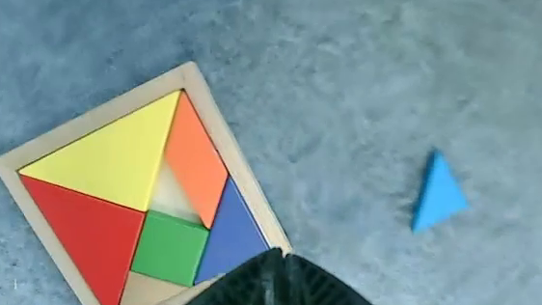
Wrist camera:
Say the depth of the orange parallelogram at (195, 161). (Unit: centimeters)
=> Looks like 23.4 centimeters.
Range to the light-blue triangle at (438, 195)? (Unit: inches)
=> Close to 9.6 inches.
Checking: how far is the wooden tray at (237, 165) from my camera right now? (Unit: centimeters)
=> Estimated at 23.6 centimeters.
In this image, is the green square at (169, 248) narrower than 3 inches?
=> yes
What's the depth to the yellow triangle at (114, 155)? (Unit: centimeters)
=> Around 23.1 centimeters.
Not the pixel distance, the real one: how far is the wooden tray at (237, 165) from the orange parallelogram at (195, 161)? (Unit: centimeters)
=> My estimate is 2.3 centimeters.
